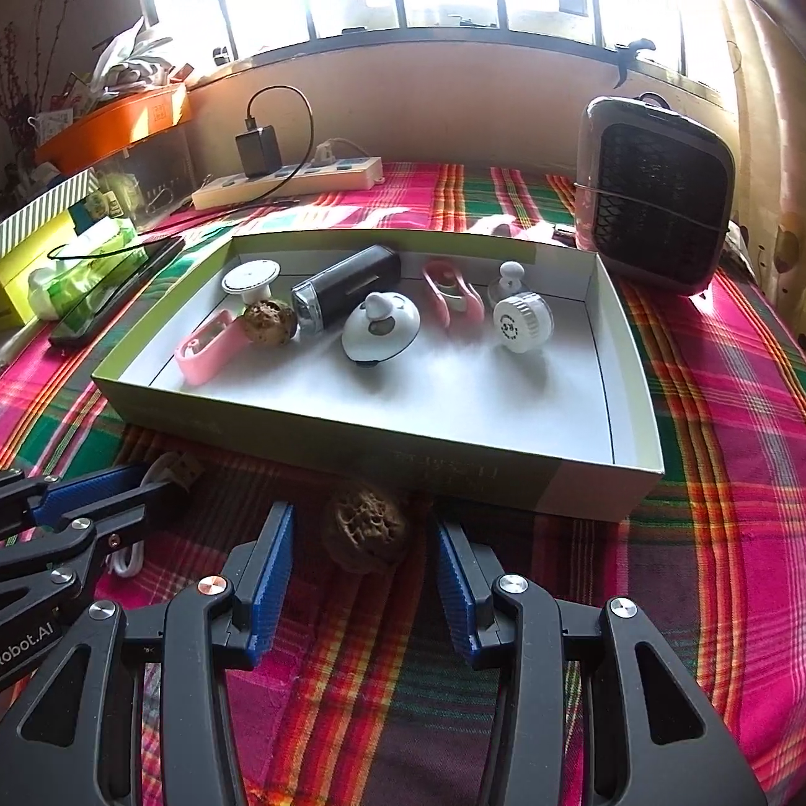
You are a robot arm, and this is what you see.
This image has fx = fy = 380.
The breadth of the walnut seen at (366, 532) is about 2.5 centimeters.
